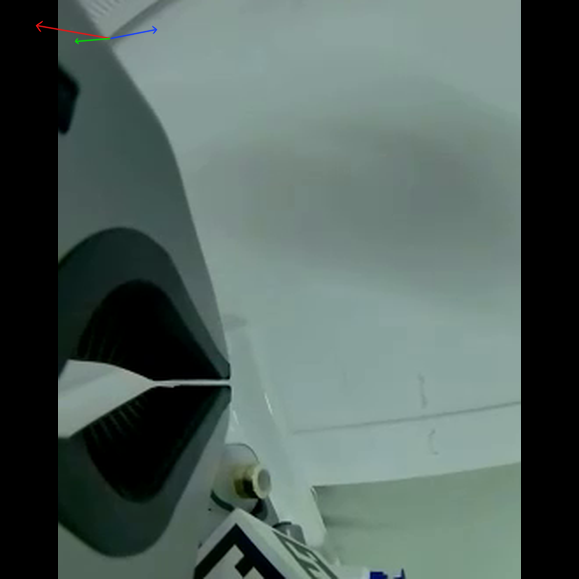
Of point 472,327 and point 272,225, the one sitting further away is point 272,225.
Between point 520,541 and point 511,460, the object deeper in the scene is point 520,541.
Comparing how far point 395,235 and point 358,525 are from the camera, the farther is point 358,525.
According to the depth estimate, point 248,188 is 384 mm from the camera.
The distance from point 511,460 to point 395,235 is 351 mm.
